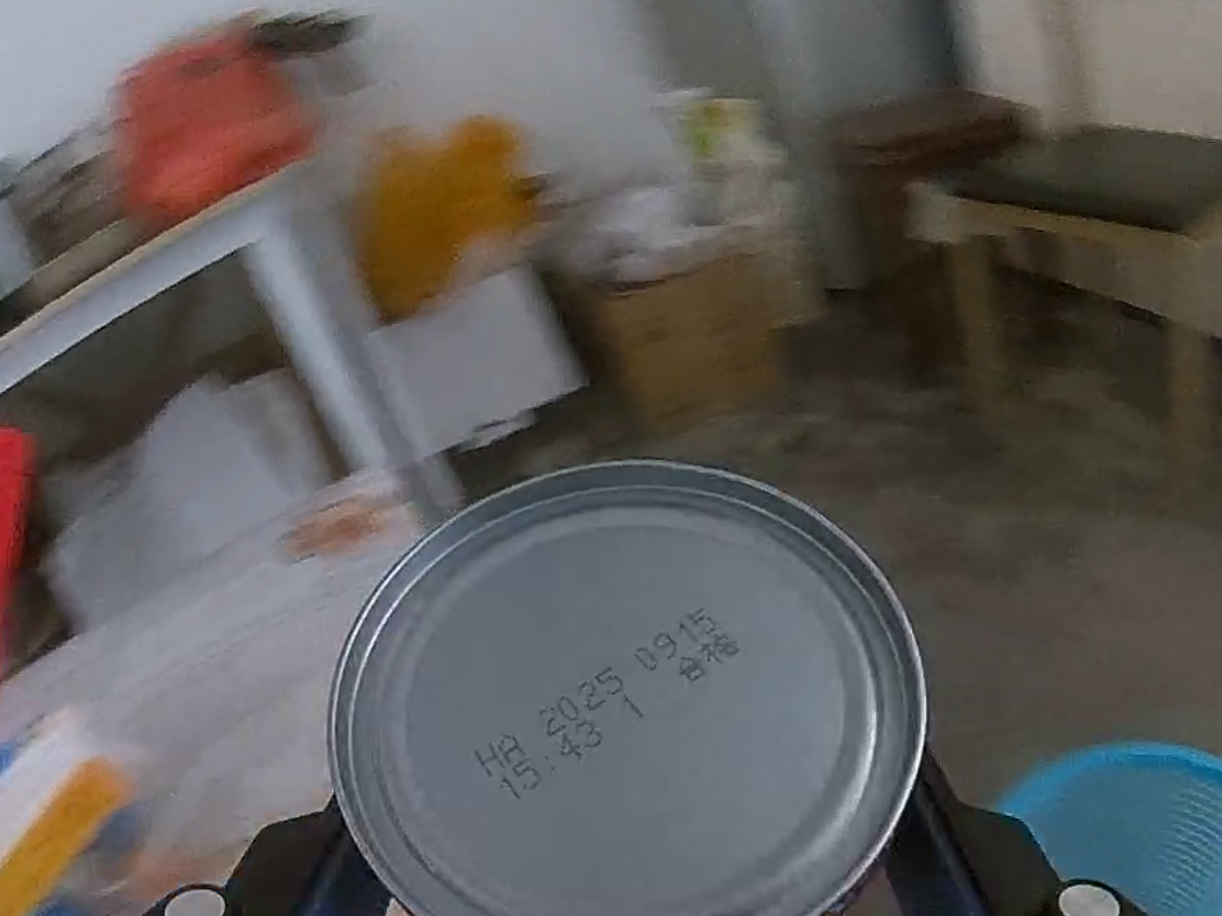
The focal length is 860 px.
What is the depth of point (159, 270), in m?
0.751
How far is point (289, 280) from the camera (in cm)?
80.7
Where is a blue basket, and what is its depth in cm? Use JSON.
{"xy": [1182, 830], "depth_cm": 51.3}
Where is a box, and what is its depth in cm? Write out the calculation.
Location: (687, 348)
Edge pixels: (606, 363), (774, 326)
Span in the image = √((774 − 606)² + (363 − 326)²) = 172 px
Actual span ≈ 31.6 cm
Distance from the camera = focal length × actual span / span in the image = 860 × 31.6 / 172 = 158.0 cm
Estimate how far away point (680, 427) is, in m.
1.585
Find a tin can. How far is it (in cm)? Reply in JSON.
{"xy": [626, 717], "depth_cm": 8.5}
